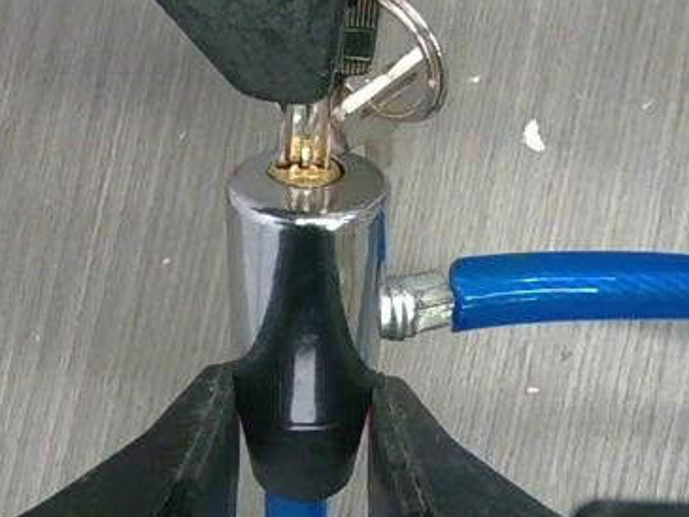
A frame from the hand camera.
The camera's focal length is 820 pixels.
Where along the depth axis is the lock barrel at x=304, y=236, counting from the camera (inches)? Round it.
5
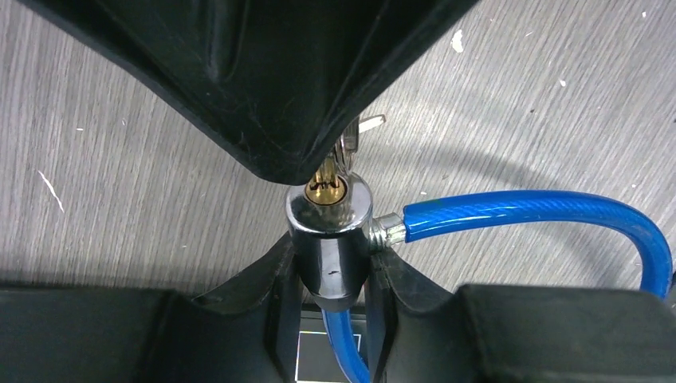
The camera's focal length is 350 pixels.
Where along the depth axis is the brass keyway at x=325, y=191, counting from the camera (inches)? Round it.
4
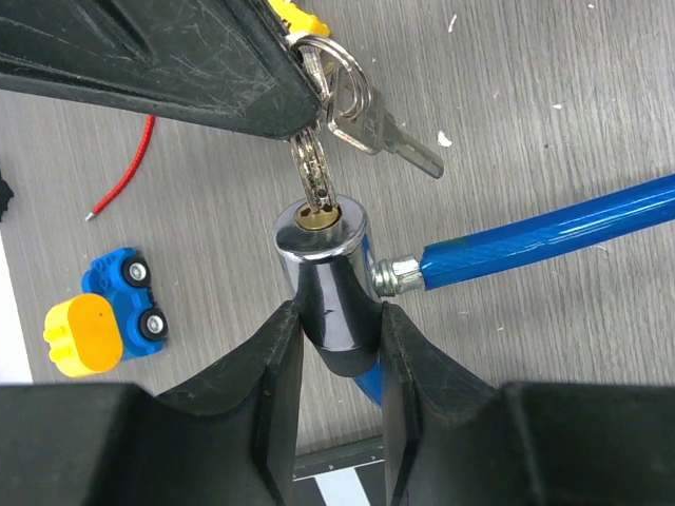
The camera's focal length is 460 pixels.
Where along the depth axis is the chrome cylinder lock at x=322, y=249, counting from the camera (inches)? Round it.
4
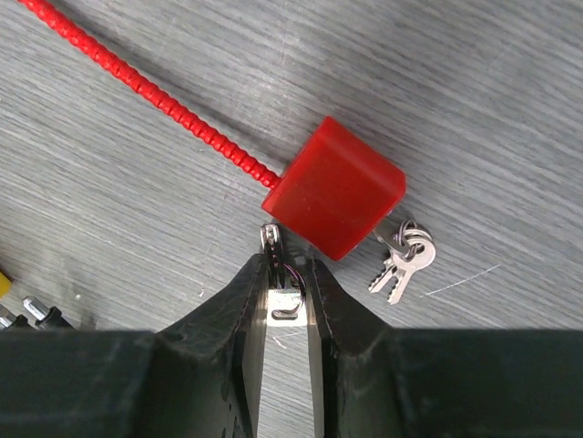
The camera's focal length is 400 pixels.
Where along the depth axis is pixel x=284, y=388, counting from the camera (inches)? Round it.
8
